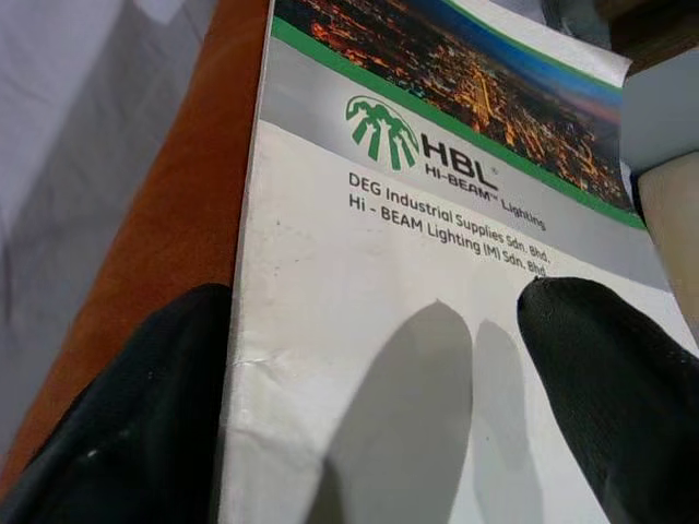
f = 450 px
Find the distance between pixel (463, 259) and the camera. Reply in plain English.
By my estimate, pixel (463, 259) is 0.125 meters from the camera.

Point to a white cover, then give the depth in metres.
(438, 283), 0.115 meters

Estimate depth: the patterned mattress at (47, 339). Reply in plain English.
No patterned mattress in view, so I can't say.

